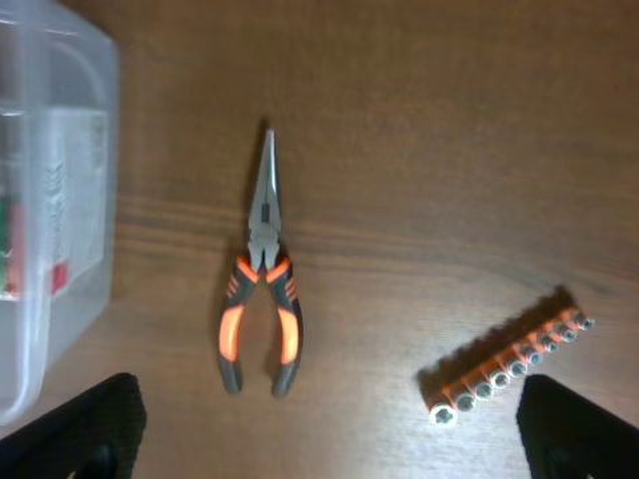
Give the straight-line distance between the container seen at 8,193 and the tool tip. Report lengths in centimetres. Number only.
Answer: 25.4
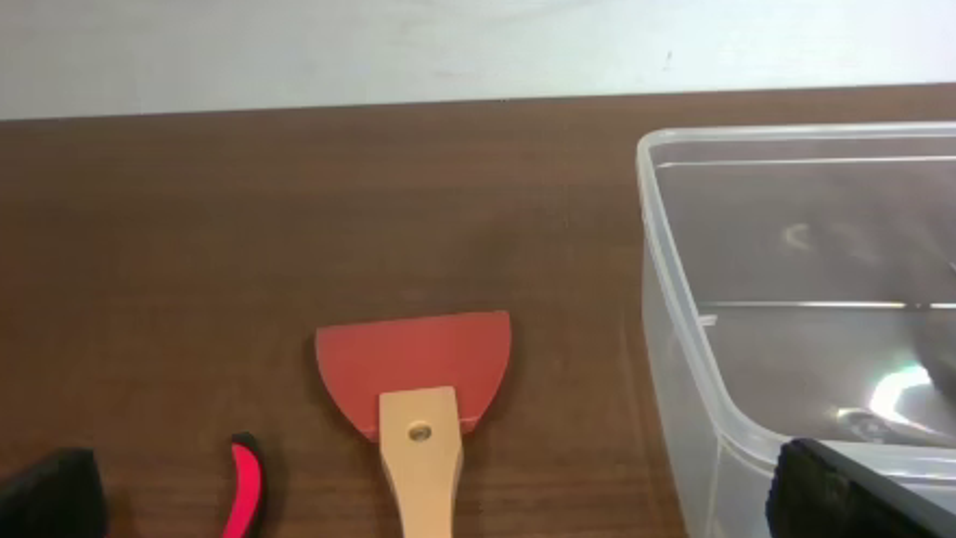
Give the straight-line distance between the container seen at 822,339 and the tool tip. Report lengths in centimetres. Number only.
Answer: 31.3
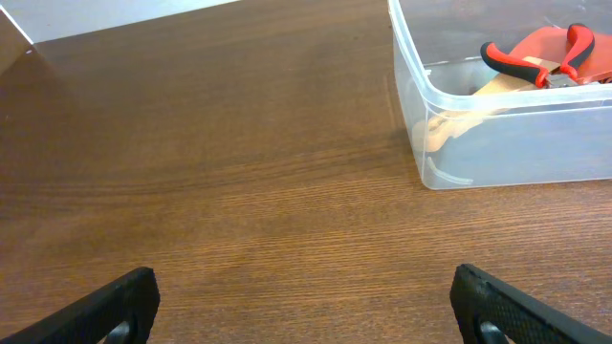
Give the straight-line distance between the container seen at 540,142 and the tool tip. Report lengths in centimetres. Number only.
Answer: 17.5
